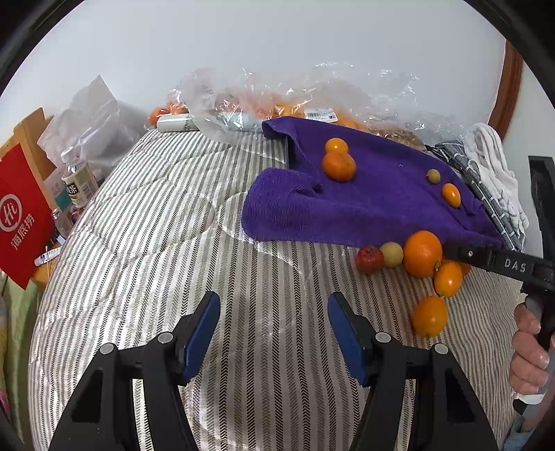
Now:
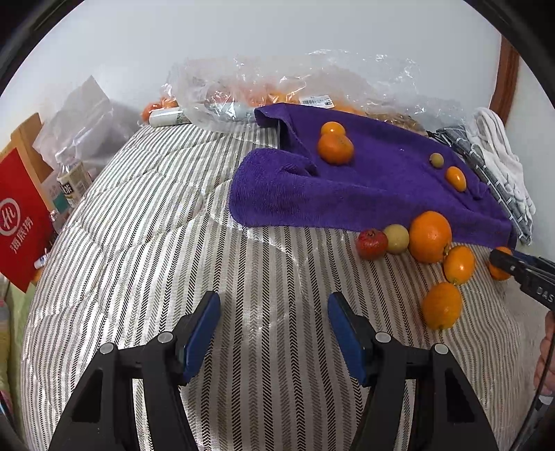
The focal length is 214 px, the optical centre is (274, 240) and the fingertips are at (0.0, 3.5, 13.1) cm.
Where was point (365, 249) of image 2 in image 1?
[363, 264]
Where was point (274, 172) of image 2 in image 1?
[285, 193]
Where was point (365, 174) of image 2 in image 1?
[366, 191]
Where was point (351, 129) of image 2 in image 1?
[353, 144]
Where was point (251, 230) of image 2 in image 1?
[261, 244]
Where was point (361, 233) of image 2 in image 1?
[361, 250]
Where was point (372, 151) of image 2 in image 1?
[373, 167]
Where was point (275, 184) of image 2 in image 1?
[286, 203]
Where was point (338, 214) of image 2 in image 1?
[340, 231]
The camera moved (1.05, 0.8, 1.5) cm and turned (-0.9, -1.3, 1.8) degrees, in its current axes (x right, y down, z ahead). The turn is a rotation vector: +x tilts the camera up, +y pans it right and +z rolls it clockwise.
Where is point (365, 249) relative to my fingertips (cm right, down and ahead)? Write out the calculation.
Same point in image 1: (363, 264)
Lens distortion: small
Without the rotation = (363, 264) rotated by (0.9, 1.3, -1.8) degrees = (369, 258)
Parallax in y = 258 - 249 = 9 px, too small to triangulate
Depth by eye ~ 13.9 cm
Right of the camera ~ 6.4 cm
Down from the camera ~ 0.6 cm
From the fingertips = (right, down, depth) - fingertips = (6.4, 0.6, 13.9) - (0.0, 3.5, 13.1) = (6.4, -2.9, 0.8) cm
Between the fingers? no
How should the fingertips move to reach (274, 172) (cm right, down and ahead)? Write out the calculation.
Same point in image 1: (285, 193)
Lens distortion: small
Without the rotation = (285, 193) rotated by (0.9, 1.3, -1.8) degrees = (288, 189)
Parallax in y = 189 - 172 = 17 px
Pixels from centre = 189 - 240 = -51 px
Depth = (focal length * move down - pixels from centre * move ahead) / parallax = (214 * 0.8 - (-51) * 1.5) / 17 = (171.2 - (-76.5)) / 17 = 247.7 / 17 = 14.6 cm
Right of the camera ~ 0.1 cm
Down from the camera ~ -4.8 cm
From the fingertips = (right, down, depth) - fingertips = (0.1, -4.8, 14.6) - (0.0, 3.5, 13.1) = (0.1, -8.3, 1.5) cm
Between the fingers? no
